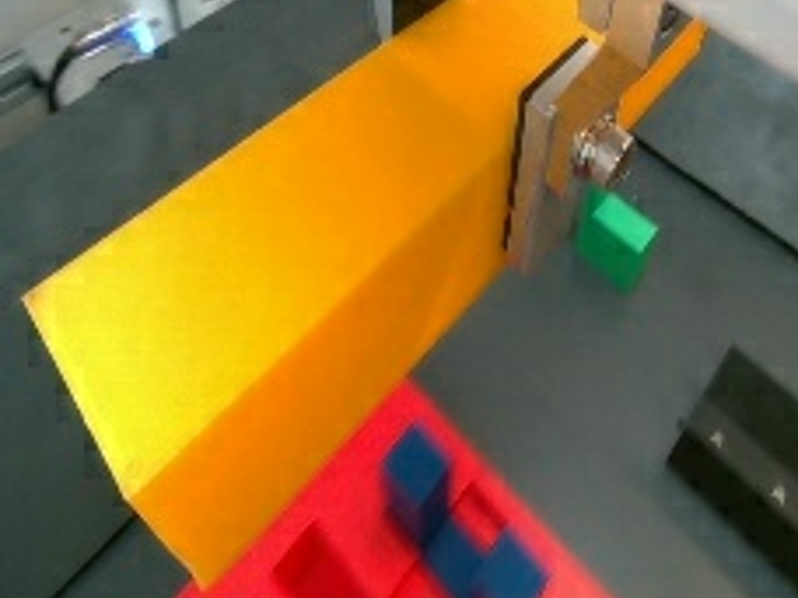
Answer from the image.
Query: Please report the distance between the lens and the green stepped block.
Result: It's roughly 48.6 cm from the lens.
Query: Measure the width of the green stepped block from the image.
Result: About 6.4 cm, judging by the image.
